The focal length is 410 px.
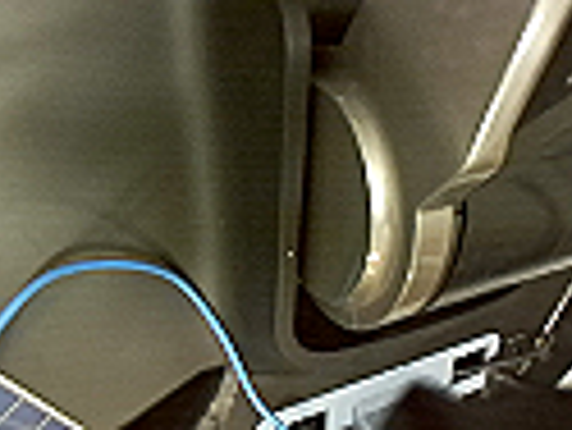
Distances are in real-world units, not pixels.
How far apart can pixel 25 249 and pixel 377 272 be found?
0.482 ft

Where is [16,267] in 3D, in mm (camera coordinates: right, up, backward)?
(-115, -23, -172)

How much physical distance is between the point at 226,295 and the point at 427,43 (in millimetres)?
150

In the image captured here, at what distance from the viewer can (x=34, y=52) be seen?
15.4 cm

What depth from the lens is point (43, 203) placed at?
0.556 ft

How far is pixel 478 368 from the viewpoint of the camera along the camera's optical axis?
13.39 inches

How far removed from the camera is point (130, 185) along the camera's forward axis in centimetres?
18.2

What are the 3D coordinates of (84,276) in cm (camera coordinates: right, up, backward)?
(-9.2, -2.8, -18.4)

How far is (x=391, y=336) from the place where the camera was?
254mm

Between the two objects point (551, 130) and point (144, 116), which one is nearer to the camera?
point (551, 130)

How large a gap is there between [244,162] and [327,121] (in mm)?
43

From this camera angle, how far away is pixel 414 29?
13.4cm

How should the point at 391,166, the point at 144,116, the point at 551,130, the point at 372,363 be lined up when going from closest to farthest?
the point at 551,130 → the point at 391,166 → the point at 144,116 → the point at 372,363

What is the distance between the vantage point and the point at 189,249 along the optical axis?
0.203 meters

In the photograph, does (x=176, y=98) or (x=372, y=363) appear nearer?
(x=176, y=98)

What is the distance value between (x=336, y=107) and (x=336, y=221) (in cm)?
4.6

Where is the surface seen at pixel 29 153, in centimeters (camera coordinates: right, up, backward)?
(-10.3, 2.5, -16.3)

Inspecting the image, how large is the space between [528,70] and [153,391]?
22.1 cm

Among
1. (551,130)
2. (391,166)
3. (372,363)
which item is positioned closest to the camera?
(551,130)

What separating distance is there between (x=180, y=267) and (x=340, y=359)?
109 millimetres

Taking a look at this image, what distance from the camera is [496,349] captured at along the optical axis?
34.7 cm

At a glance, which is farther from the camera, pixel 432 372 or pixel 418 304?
pixel 432 372

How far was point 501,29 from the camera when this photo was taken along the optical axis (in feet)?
0.381
